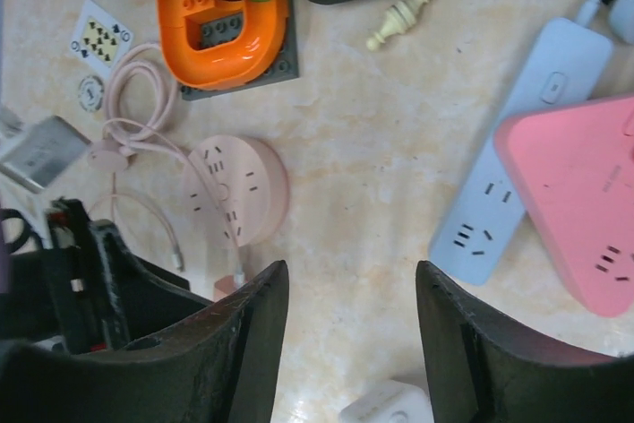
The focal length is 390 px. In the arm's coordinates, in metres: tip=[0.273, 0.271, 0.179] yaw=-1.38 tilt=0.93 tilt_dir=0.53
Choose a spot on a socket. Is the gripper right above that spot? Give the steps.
Socket: pixel (612, 213)
Spot straight below the gripper: (429, 242)
Offset right in the picture ~ 0.108 m
Offset up in the picture ~ 0.021 m
Picture right, in the arm's axes = (cos(yaw), sin(yaw)) = (cos(-1.38), sin(-1.38)) = (0.190, -0.982)
Picture up, in the arm's axes = (-sin(yaw), cos(yaw)) = (0.982, 0.190)
Move = offset right * picture right + offset up * picture up = 0.108 * (0.190, -0.982) + 0.021 * (0.982, 0.190) = (0.041, -0.102) m
New position = tip + move = (0.273, 0.271) + (0.041, -0.102) = (0.314, 0.169) m
Distance to move = sqrt(0.041**2 + (-0.102)**2) = 0.110 m
Lined up (within 0.02 m)? 0.110 >= 0.02, so no
